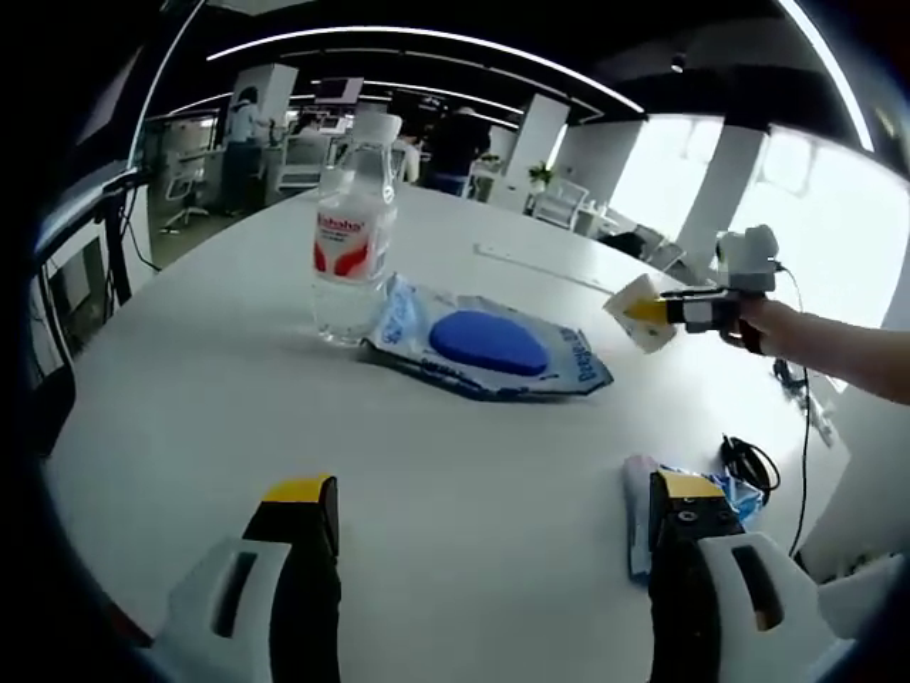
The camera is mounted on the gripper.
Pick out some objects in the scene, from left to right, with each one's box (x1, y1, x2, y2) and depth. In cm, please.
white office chair: [276, 132, 330, 192]; 190.3 cm
clear plastic water bottle: [313, 112, 401, 346]; 16.3 cm
computer monitor: [318, 115, 350, 135]; 219.9 cm
blue tissue packet: [365, 275, 613, 400]; 25.9 cm
green potted plant: [528, 161, 555, 195]; 316.7 cm
white office chair: [532, 178, 589, 231]; 299.4 cm

